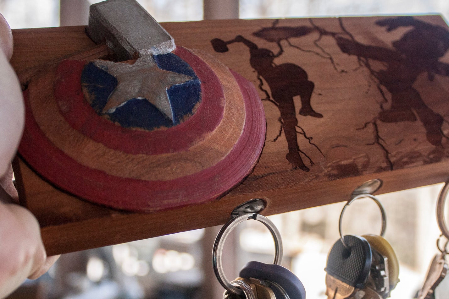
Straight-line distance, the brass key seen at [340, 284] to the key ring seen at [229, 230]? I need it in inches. 3 inches
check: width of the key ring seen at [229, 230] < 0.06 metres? yes
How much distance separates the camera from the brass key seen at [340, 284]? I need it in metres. 0.26 metres
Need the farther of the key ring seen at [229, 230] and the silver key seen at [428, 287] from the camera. the silver key
